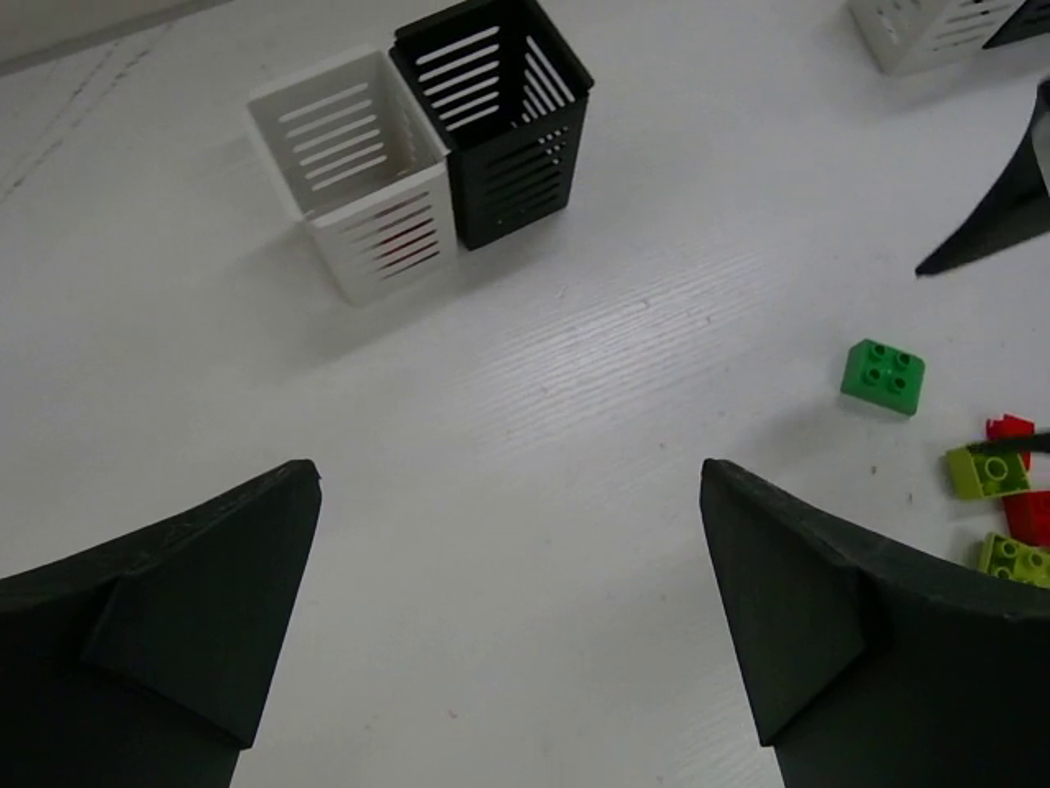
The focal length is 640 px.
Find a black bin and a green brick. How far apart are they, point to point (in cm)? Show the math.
Black bin: pixel (501, 86), depth ≈ 40.0 cm
Green brick: pixel (883, 376), depth ≈ 39.0 cm
Gap in the image plane ≈ 29.7 cm
Depth gap = 40.0 - 39.0 = 1.0 cm
Distance = √(gap in the image plane² + depth gap²) = √(29.7² + 1.0²) = 29.7 cm
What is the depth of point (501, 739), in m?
0.345
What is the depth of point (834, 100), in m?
0.460
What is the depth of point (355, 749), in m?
0.341
